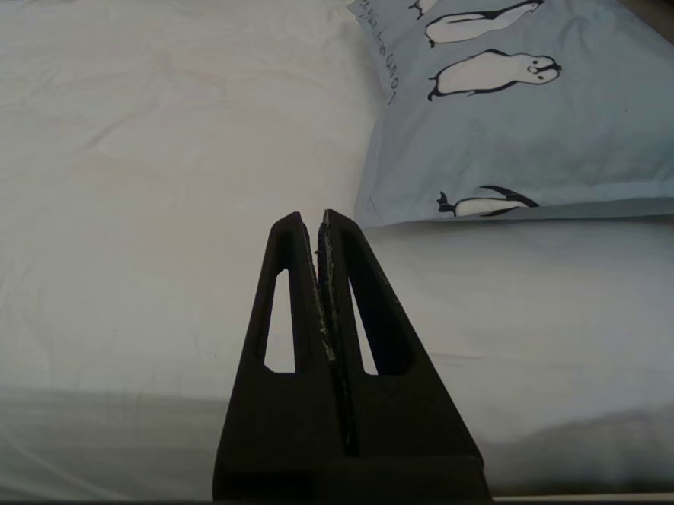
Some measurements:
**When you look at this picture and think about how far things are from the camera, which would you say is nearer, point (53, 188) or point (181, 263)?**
It looks like point (181, 263) is nearer.

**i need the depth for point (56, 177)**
Point (56, 177) sits about 21.5 in away.

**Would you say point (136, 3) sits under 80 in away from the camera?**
yes

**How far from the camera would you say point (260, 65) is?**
The depth is 31.0 in.

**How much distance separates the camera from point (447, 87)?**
18.9 in.

